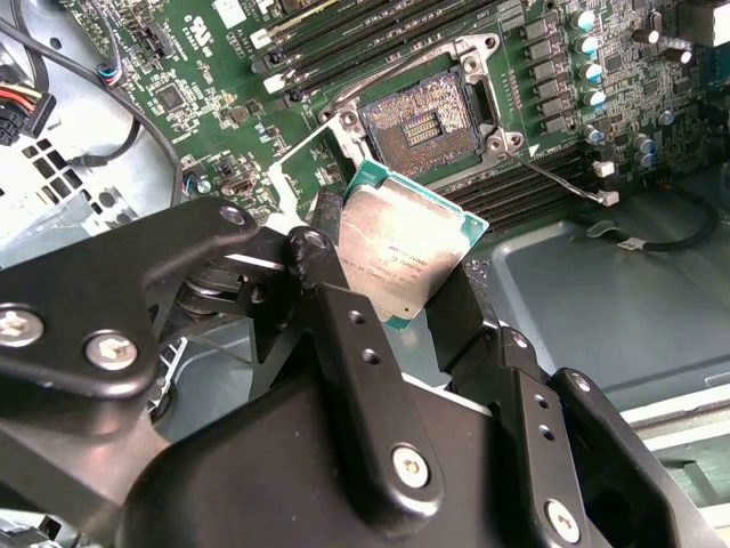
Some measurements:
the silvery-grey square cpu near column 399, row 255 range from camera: 5.8 inches.
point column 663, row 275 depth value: 9.0 inches.
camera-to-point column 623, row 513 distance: 3.4 inches.
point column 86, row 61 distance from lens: 9.7 inches.
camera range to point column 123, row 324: 2.6 inches.
